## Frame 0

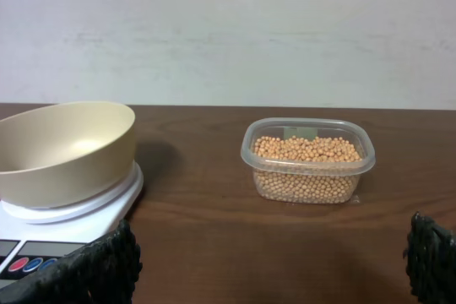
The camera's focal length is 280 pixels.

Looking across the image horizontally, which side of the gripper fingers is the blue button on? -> Left
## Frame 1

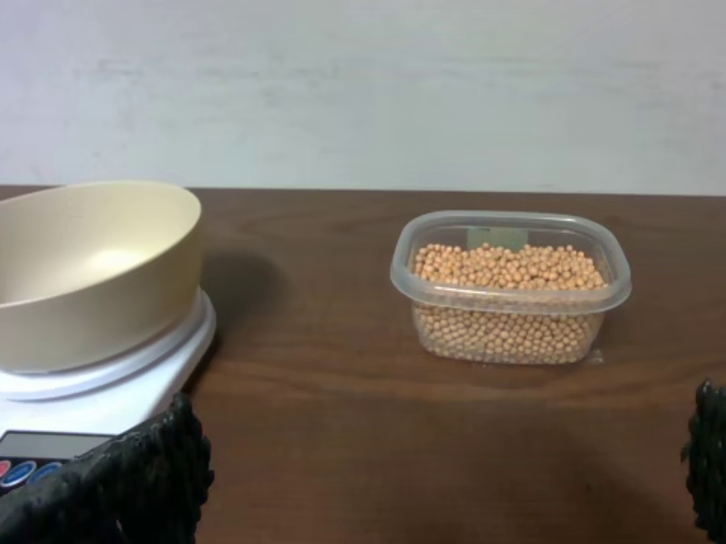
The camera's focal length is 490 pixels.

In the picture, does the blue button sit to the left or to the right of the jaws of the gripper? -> Left
